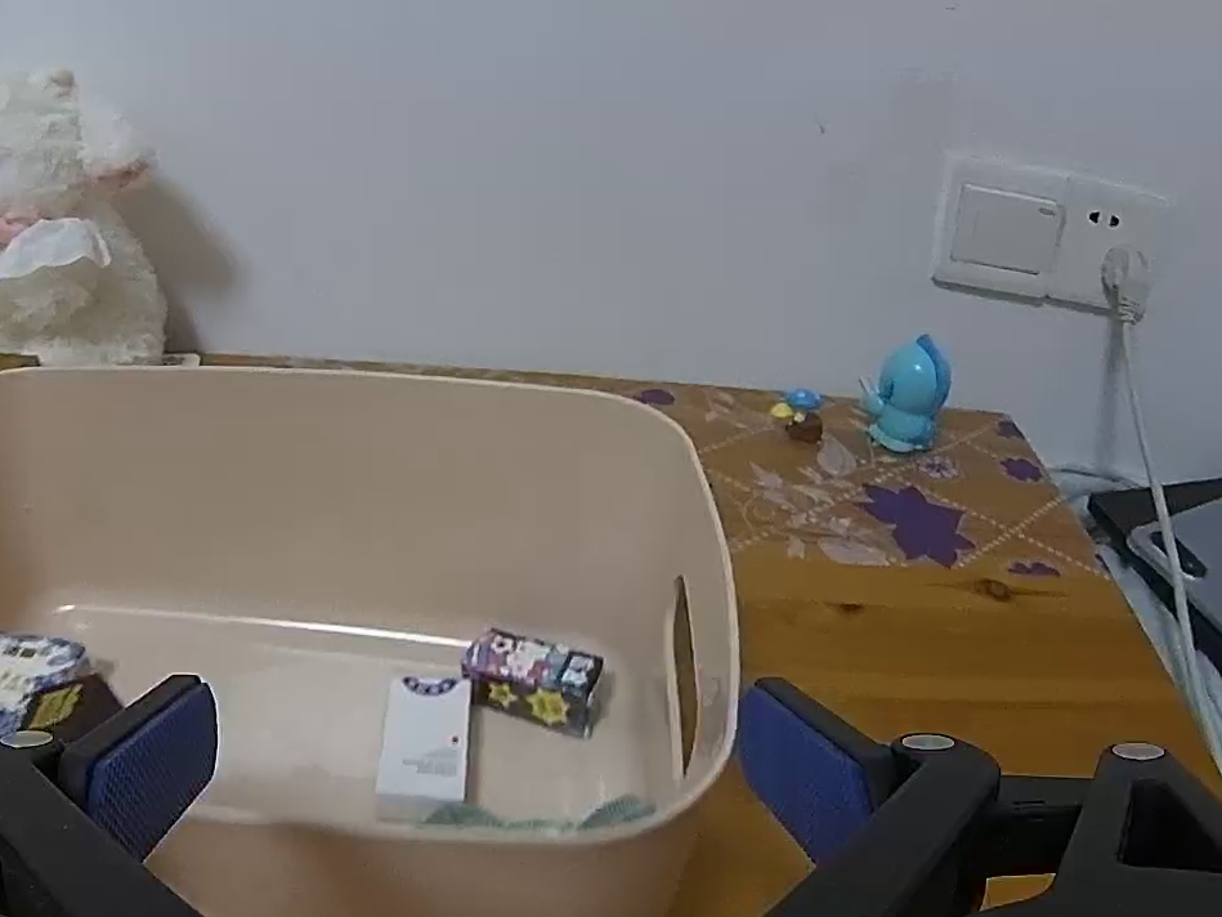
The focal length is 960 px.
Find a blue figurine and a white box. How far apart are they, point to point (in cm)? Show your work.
Blue figurine: at (916, 375), depth ≈ 52.7 cm
White box: at (421, 770), depth ≈ 32.0 cm
Gap across the image ≈ 31.6 cm
Depth gap = 52.7 − 32.0 = 20.7 cm
Distance = √(gap across the image² + depth gap²) = √(31.6² + 20.7²) = 37.8 cm
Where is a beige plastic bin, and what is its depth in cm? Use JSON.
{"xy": [286, 538], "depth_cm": 38.0}
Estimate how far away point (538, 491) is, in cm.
35.7
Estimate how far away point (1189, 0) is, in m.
0.45
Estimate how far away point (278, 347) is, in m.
0.66
